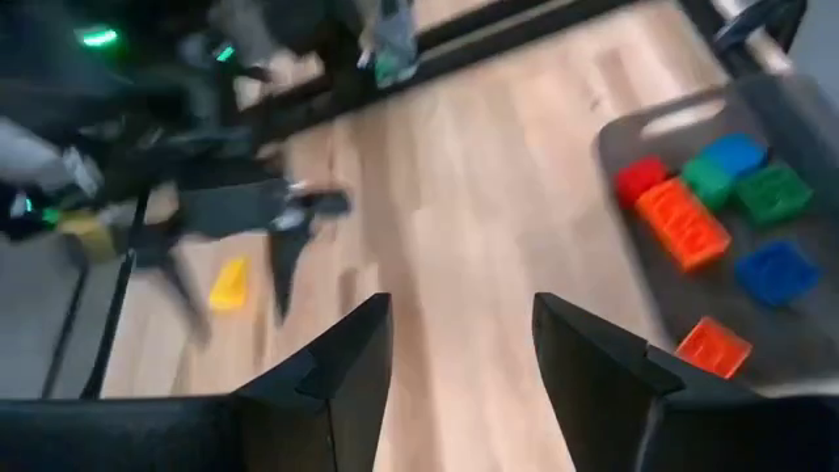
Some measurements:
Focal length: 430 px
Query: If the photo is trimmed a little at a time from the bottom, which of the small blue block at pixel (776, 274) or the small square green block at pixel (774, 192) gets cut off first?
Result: The small blue block.
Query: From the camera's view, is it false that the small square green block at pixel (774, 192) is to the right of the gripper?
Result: No.
